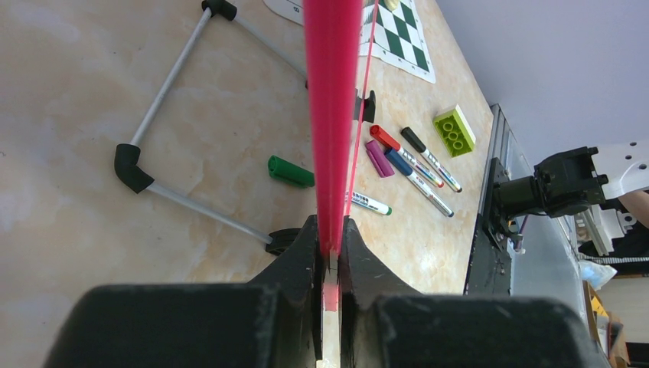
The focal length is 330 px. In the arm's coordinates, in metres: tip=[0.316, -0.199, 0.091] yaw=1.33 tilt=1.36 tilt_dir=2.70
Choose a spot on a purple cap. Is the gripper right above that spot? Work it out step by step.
Purple cap: pixel (375, 153)
Going straight down, the gripper lands at: (239, 253)
Offset right in the picture ~ 0.137 m
Offset up in the picture ~ 0.121 m
Picture right, in the arm's axes = (cos(yaw), sin(yaw)) = (cos(1.33), sin(1.33)) = (0.238, 0.971)
Picture up, in the arm's axes = (-sin(yaw), cos(yaw)) = (-0.971, 0.238)
Move = offset right * picture right + offset up * picture up = 0.137 * (0.238, 0.971) + 0.121 * (-0.971, 0.238) = (-0.085, 0.162) m
New position = tip + move = (0.316, -0.199) + (-0.085, 0.162) = (0.231, -0.037) m
Length of the move = sqrt((-0.085)**2 + 0.162**2) = 0.183 m
Lined up (within 0.02 m)? 0.183 >= 0.02, so no
